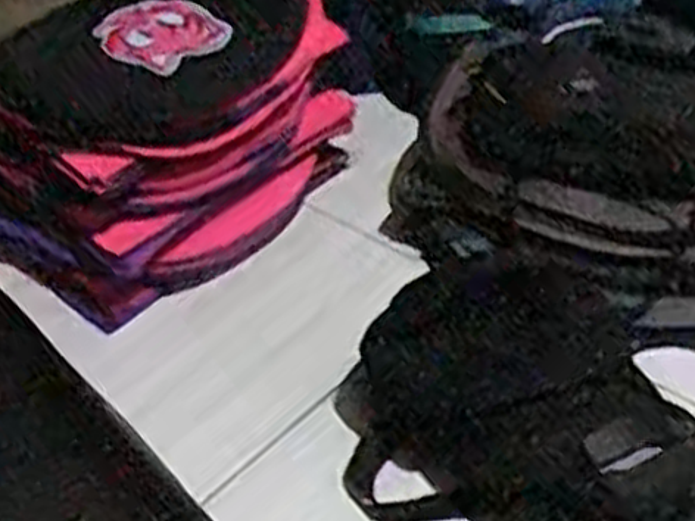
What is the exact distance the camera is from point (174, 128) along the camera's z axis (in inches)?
41.66

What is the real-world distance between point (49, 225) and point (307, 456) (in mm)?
371

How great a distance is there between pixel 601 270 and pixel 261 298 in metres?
0.303

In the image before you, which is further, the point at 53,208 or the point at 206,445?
the point at 53,208

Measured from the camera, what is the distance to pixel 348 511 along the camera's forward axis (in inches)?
31.20

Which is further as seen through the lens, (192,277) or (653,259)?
(192,277)

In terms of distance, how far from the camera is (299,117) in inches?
40.51

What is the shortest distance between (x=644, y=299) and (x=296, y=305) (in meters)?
0.296

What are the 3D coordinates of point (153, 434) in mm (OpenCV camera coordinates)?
(-153, 138, 853)

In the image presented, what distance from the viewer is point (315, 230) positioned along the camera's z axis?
1077 mm

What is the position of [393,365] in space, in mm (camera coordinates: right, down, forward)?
(35, 82, 865)

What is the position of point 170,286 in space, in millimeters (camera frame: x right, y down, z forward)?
(-164, 24, 999)

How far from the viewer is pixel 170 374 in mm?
914

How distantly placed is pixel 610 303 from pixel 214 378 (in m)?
0.321

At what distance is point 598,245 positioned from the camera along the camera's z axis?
0.885 metres

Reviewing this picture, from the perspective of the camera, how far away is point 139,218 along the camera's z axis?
0.933m

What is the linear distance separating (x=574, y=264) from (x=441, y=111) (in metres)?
0.232

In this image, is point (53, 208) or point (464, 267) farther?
point (53, 208)

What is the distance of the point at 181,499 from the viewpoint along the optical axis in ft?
1.749

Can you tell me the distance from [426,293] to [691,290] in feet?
0.658

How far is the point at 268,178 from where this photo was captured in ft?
3.380
